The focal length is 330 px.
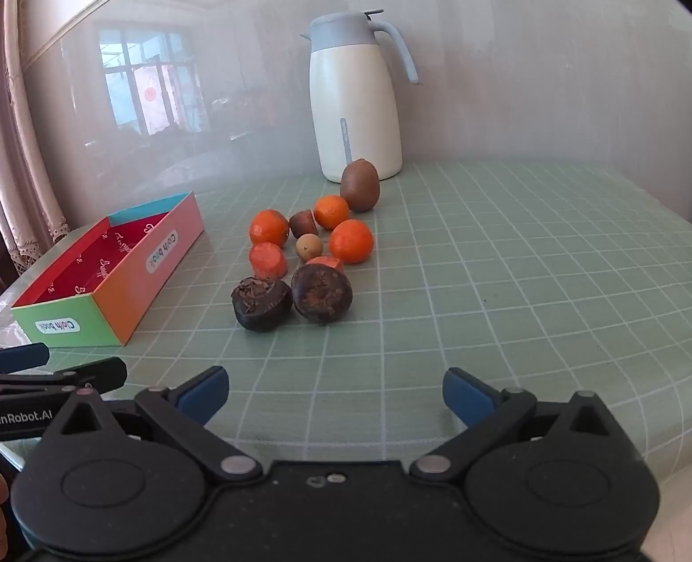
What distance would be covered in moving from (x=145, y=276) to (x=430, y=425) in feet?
0.924

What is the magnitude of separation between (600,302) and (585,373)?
0.081 metres

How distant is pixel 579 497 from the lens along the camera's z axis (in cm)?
3.8

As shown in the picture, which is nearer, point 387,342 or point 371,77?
point 387,342

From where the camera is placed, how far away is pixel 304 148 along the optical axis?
567 millimetres

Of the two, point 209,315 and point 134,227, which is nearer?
point 209,315

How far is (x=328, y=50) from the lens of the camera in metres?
0.379

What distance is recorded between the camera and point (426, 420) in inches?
5.94

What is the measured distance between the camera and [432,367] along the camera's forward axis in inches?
7.17

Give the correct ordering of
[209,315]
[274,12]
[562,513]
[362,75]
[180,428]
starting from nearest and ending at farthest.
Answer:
[562,513] < [180,428] < [209,315] < [362,75] < [274,12]

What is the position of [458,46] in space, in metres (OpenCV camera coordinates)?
(0.195, -0.404, 0.440)

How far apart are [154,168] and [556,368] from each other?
0.748 m

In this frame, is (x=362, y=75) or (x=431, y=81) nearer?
(x=362, y=75)

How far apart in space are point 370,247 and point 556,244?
185mm

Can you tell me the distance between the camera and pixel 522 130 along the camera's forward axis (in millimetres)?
506

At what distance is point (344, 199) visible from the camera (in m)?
0.347

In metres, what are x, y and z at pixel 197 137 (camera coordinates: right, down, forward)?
(-0.290, -0.285, 0.561)

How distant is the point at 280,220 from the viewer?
317mm

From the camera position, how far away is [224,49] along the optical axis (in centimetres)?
46.5

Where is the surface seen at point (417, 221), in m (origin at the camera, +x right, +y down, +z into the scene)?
(0.077, -0.064, 0.347)

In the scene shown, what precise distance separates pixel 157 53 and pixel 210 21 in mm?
132

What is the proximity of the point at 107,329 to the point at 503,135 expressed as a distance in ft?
2.126

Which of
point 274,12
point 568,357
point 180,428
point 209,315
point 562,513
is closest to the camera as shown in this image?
point 562,513
